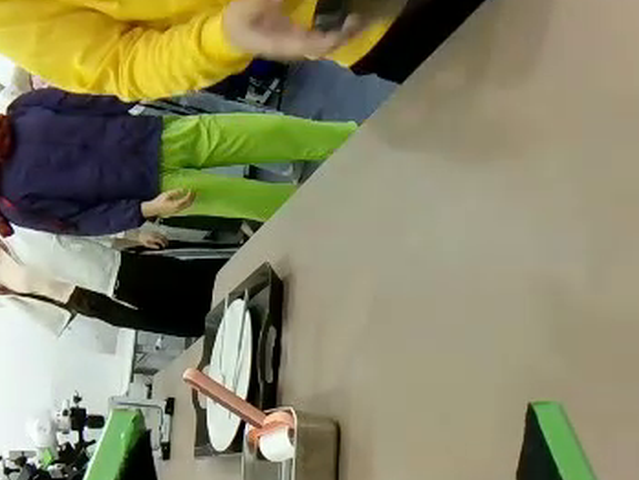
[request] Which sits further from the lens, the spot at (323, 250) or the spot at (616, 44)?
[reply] The spot at (323, 250).
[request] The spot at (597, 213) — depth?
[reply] 422 millimetres.
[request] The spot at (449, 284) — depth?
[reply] 575 millimetres.
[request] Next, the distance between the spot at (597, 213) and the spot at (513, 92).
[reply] 160 millimetres.
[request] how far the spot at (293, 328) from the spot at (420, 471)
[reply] 379 millimetres.
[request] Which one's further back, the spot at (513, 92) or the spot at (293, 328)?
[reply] The spot at (293, 328).
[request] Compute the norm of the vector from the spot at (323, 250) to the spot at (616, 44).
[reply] 505 millimetres.
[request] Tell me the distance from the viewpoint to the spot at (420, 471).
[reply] 552 millimetres.
